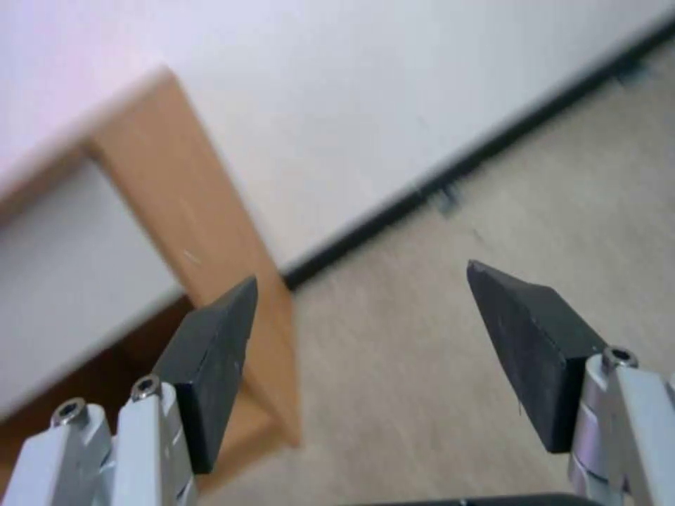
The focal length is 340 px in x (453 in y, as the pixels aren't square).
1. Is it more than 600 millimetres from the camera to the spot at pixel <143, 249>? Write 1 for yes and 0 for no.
0
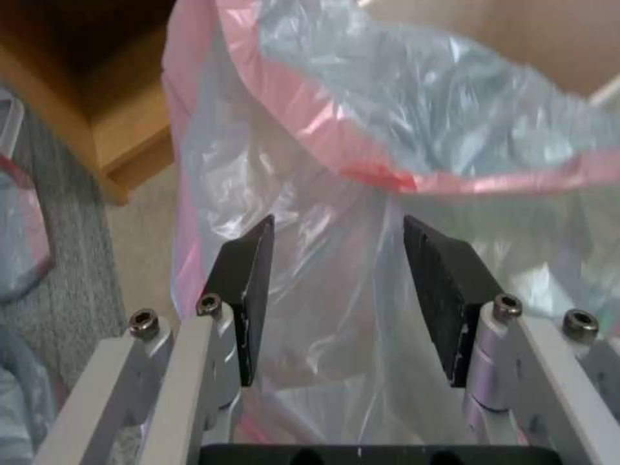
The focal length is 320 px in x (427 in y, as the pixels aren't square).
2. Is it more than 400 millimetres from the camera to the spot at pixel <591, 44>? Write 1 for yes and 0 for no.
0
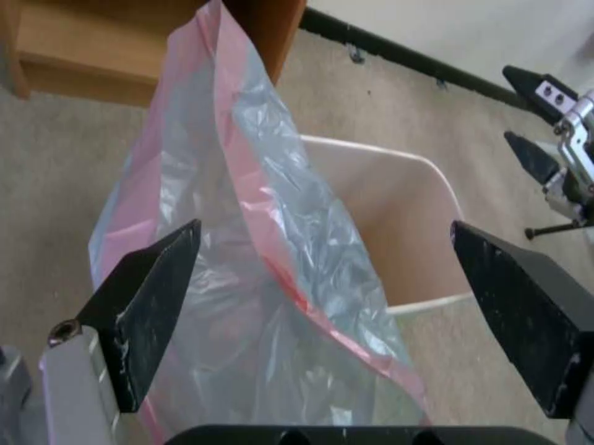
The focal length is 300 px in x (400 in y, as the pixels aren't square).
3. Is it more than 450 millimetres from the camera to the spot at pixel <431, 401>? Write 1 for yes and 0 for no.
1
